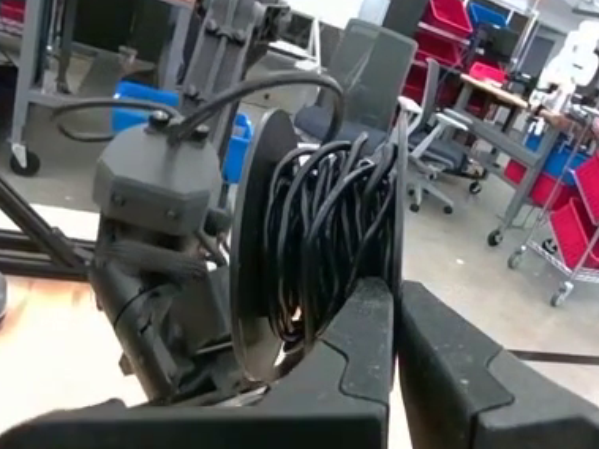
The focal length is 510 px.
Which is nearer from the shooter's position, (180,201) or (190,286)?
(180,201)

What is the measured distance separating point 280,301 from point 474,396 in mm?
70

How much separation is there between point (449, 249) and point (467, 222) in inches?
25.80

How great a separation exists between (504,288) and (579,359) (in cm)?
60.9

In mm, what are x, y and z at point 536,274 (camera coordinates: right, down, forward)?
(1593, 335, 3306)

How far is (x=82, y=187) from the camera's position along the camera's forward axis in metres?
2.452

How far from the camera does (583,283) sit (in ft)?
11.150

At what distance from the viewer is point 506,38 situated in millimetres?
4568

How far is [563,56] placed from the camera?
3.128 metres

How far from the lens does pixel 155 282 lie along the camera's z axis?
29.7 centimetres

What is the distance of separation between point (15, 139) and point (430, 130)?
102.60 inches

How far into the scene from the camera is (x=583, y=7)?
15.802 feet

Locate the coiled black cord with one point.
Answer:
(321, 226)

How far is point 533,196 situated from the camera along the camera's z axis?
341.0cm

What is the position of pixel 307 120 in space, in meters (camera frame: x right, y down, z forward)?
(0.050, -0.581, 2.867)

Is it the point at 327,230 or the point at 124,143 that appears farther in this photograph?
the point at 124,143

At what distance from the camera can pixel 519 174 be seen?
11.875 ft
